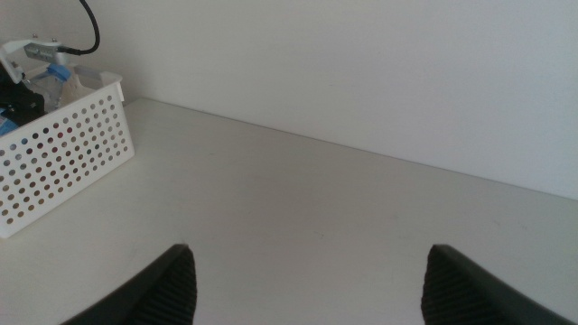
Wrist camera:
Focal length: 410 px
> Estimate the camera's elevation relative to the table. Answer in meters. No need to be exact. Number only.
0.39
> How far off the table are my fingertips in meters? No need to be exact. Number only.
0.29
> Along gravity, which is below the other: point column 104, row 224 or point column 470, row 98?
point column 104, row 224
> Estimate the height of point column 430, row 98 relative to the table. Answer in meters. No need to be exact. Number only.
0.12
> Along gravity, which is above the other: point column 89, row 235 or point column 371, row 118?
point column 371, row 118
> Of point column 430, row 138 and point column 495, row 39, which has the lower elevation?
point column 430, row 138
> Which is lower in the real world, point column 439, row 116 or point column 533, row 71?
point column 439, row 116
